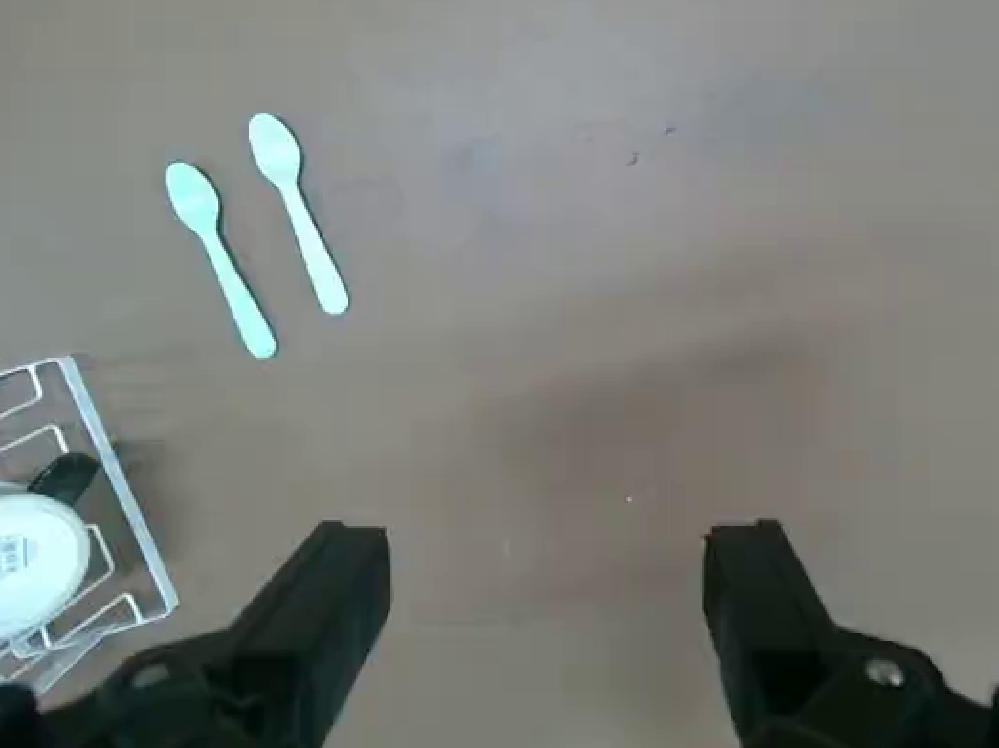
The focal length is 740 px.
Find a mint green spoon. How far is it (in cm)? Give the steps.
Pixel: (192, 192)
Edge pixels: (176, 163), (272, 355)
Span in the image = sqrt((272 - 176)^2 + (355 - 163)^2) = 215 px
Actual span ≈ 16.0 cm
Distance from the camera = focal length * actual span / span in the image = 740 * 16.0 / 215 = 55.1 cm
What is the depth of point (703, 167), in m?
0.565
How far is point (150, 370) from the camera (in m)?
0.578
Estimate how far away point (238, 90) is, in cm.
54.7
